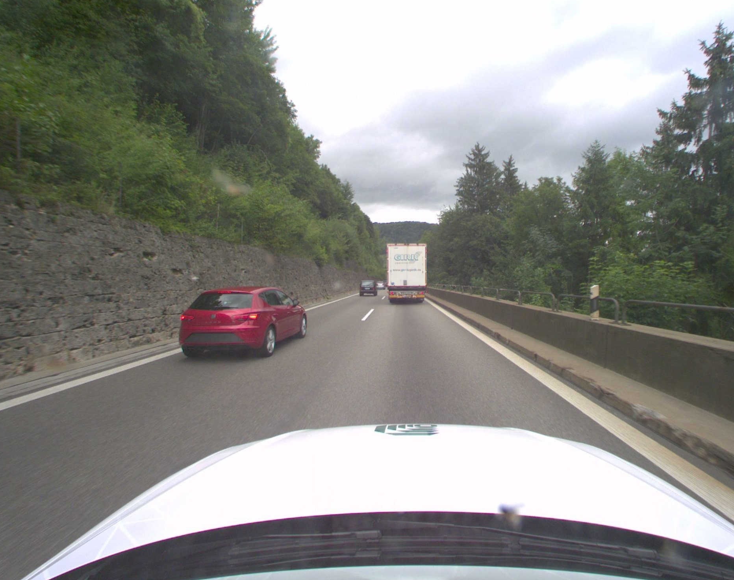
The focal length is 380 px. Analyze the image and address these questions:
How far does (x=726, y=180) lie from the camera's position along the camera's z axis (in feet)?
41.7

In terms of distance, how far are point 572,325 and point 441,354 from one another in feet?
8.48

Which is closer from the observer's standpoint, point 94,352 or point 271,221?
point 94,352

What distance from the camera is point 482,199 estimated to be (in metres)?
50.0

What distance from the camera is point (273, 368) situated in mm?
6992

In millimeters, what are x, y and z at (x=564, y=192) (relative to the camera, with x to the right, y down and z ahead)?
(15560, -7527, 28345)

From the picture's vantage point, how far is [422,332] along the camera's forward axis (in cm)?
1111

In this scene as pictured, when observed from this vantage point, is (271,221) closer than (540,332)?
No

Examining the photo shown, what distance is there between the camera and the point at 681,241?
1483 centimetres

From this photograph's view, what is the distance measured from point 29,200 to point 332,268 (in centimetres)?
3126

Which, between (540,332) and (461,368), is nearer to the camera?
(461,368)

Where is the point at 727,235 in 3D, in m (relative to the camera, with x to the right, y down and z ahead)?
(12.33, -1.81, 11.89)

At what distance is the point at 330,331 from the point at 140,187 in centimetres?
652

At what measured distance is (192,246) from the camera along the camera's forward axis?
42.1ft

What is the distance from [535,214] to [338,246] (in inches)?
842

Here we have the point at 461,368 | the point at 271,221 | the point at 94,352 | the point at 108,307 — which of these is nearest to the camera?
the point at 461,368

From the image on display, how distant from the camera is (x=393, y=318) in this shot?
1557cm

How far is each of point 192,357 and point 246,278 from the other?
36.4 feet

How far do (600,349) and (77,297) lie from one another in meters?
9.75

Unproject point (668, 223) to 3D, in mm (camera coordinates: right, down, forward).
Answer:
(11891, -2577, 13893)

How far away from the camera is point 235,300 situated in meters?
6.90

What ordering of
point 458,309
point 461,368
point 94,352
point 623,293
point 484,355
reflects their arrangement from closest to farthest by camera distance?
1. point 461,368
2. point 484,355
3. point 94,352
4. point 623,293
5. point 458,309

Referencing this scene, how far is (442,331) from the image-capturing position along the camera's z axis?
11453 mm
